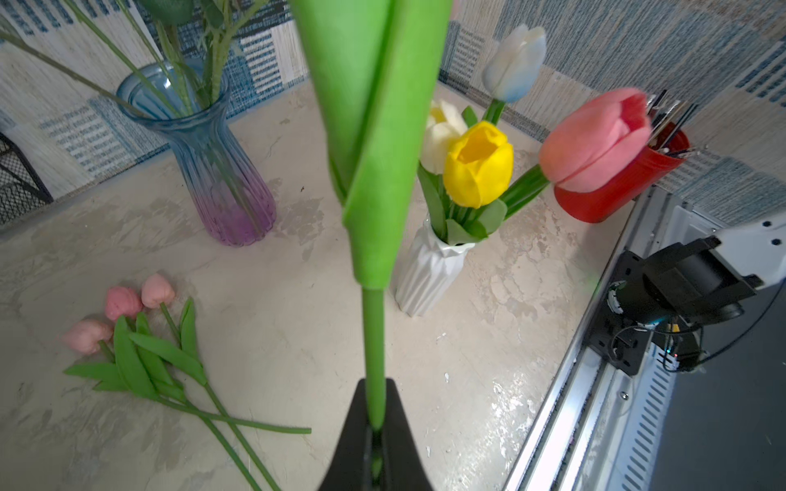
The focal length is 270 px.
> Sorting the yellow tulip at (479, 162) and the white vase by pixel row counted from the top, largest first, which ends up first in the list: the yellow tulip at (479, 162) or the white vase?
the white vase
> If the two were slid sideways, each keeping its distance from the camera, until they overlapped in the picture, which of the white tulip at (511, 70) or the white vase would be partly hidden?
the white vase
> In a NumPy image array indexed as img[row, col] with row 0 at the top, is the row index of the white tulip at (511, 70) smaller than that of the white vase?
yes
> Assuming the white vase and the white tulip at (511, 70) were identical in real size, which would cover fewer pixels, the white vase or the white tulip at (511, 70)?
the white vase
